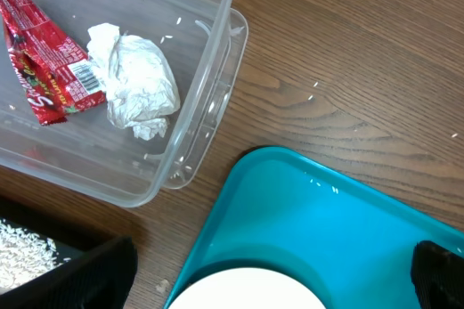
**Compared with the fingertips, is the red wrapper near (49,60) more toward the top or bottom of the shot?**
The red wrapper near (49,60) is nearer the top of the shot than the fingertips.

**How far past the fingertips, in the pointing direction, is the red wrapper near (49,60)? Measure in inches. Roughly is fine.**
7 inches ahead.

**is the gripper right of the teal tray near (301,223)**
no

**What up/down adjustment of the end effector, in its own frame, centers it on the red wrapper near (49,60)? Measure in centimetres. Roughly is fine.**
Shift 3 centimetres up.

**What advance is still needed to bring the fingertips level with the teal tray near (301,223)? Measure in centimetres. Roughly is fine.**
Approx. 17 centimetres.

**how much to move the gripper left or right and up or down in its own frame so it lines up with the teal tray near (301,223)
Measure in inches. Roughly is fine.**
The gripper should go 1 inch right and 5 inches down.

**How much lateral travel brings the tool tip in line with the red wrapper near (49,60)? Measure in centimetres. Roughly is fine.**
Roughly 19 centimetres left.

